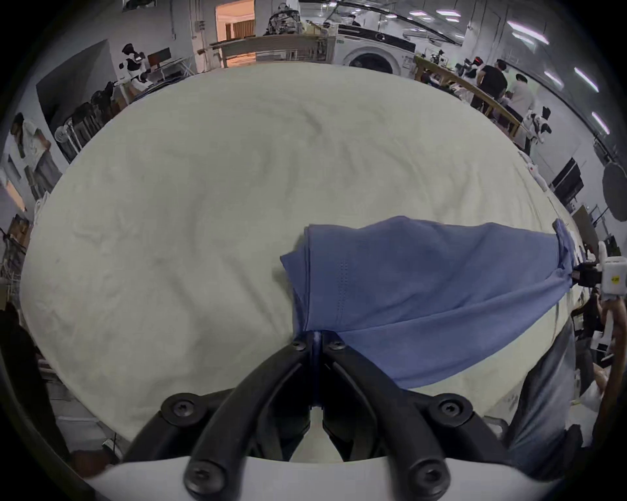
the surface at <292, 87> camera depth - 11 inches
